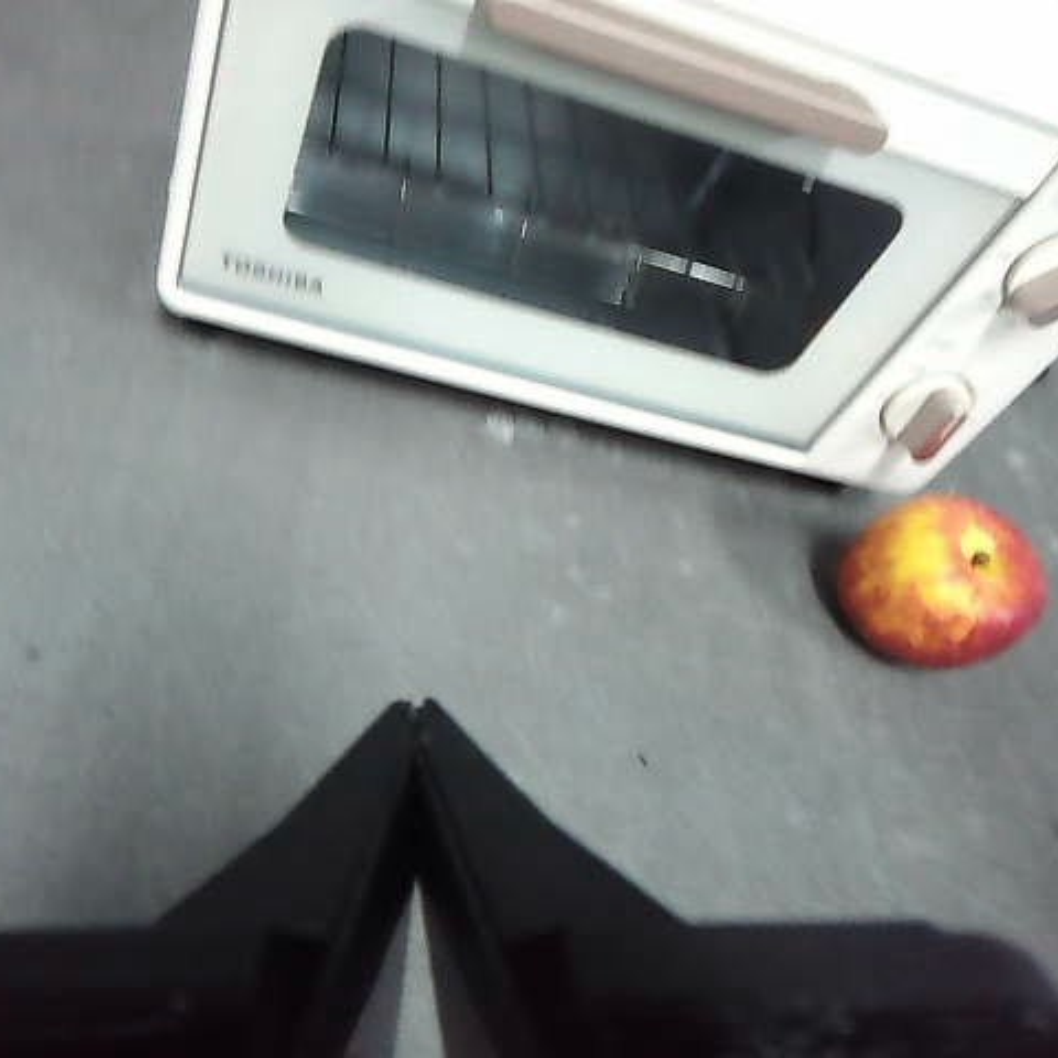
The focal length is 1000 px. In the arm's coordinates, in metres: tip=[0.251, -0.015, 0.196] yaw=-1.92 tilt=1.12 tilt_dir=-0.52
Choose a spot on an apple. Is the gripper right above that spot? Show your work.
Apple: pixel (942, 578)
Spot straight below the gripper: below the picture
Offset right in the picture: about 0.271 m
Offset up in the picture: about 0.200 m
Picture right, in the arm's axes = (cos(yaw), sin(yaw)) = (cos(-1.92), sin(-1.92)) = (-0.342, -0.940)
Picture up, in the arm's axes = (-sin(yaw), cos(yaw)) = (0.940, -0.342)
Move = offset right * picture right + offset up * picture up = 0.271 * (-0.342, -0.940) + 0.200 * (0.940, -0.342) = (0.095, -0.323) m
Target = tip + move = (0.251, -0.015) + (0.095, -0.323) = (0.346, -0.338) m
Length of the move = sqrt(0.095^2 + (-0.323)^2) = 0.337 m
Lined up (within 0.02 m)? 0.337 >= 0.02, so no
